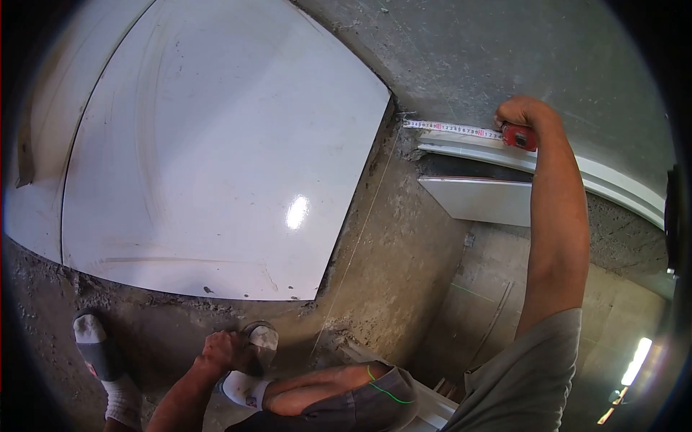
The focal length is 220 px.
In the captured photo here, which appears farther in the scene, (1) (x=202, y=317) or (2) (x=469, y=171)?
(2) (x=469, y=171)

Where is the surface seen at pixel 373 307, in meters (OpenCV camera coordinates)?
(0.100, 0.312, 0.754)

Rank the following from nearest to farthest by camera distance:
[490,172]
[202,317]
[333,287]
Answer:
[202,317], [333,287], [490,172]

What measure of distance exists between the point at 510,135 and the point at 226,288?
1.795 feet

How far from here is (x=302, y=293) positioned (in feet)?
1.40

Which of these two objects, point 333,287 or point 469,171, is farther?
point 469,171

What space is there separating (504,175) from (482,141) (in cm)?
24.8

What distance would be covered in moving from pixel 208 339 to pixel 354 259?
1.369 feet

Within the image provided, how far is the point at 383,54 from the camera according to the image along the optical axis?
1.062ft

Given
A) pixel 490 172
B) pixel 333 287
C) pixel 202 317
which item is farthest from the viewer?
pixel 490 172

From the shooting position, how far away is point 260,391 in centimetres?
31.9

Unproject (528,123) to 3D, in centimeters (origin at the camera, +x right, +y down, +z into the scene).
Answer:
(26.8, -14.2, 21.8)

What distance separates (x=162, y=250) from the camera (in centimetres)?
22.7

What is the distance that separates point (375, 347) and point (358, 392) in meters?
0.77

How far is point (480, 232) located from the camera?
144.1cm

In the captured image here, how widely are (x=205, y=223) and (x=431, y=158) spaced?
72.4cm

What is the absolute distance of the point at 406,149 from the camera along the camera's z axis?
594mm

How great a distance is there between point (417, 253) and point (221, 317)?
76.4 centimetres

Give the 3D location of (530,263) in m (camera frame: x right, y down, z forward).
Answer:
(0.212, 0.050, 0.186)

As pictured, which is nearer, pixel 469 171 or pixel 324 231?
pixel 324 231

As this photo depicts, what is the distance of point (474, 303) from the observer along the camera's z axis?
1335 mm

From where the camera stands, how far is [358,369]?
28.0cm

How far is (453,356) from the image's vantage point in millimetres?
1327
